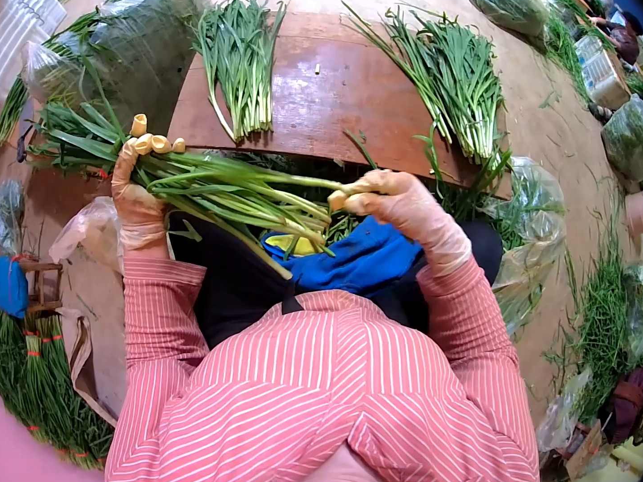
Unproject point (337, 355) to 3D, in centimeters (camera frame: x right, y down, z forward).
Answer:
(1.6, 9.8, 22.2)

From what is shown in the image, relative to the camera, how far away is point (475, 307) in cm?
29.1

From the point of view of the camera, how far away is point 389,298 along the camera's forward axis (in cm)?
45.3

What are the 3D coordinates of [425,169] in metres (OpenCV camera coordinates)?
(0.212, -0.143, 0.514)

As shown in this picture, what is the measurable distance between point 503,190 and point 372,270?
36.2 centimetres

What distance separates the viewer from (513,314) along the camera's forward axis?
2.138ft

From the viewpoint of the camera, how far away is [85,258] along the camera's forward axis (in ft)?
2.61

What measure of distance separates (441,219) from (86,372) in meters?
1.29

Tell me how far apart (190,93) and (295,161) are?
31.0 cm

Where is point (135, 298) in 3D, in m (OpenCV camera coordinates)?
(-0.219, 0.070, 0.268)

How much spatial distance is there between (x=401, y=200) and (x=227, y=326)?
0.34 metres

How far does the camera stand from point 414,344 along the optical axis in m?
0.23

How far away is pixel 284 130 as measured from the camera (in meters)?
0.50

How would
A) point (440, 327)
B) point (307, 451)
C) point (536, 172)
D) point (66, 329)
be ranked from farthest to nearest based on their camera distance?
point (66, 329) > point (536, 172) > point (440, 327) > point (307, 451)

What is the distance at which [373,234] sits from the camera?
0.54 m

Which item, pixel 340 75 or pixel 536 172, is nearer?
pixel 340 75

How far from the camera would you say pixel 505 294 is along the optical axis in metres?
0.66

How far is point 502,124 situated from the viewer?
515 mm

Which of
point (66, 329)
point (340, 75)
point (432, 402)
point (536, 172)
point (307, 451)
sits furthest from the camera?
point (66, 329)

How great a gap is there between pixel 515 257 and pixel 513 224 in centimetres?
10.1

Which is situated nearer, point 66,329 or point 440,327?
point 440,327

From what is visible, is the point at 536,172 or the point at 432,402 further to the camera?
the point at 536,172

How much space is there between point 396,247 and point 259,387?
0.41 metres
